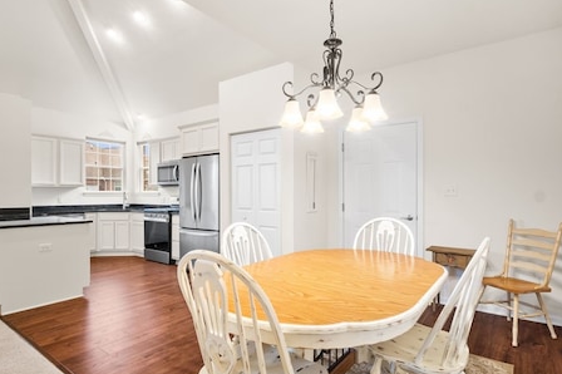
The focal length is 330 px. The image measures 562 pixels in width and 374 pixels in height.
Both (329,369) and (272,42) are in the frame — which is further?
(272,42)

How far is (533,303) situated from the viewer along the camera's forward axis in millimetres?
3058

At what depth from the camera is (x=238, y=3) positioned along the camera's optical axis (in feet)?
8.84

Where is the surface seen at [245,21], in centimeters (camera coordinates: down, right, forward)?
(-144, -32, 298)

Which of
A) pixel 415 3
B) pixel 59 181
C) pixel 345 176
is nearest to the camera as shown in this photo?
pixel 415 3

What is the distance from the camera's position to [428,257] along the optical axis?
3.58 metres

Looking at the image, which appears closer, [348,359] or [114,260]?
[348,359]

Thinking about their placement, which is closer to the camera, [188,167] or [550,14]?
[550,14]

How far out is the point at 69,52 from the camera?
523cm

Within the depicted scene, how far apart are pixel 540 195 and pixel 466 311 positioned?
2326mm

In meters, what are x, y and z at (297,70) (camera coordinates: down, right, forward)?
(-1.33, 0.19, 3.90)

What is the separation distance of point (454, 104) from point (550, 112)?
2.54 feet

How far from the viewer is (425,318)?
3.14 metres

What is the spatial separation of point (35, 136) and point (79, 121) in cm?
81

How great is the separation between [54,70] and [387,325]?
6.22m

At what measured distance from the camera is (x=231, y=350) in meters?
1.09

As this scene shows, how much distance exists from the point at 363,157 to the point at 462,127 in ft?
3.47

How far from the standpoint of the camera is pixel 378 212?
389 centimetres

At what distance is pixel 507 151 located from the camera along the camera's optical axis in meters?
3.21

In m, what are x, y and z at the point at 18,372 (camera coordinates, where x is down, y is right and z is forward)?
(1.20, -1.71, 2.09)

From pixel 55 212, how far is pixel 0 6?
3158mm

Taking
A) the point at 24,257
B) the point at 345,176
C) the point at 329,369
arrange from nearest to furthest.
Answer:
the point at 329,369
the point at 24,257
the point at 345,176

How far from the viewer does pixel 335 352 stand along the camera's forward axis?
2462mm
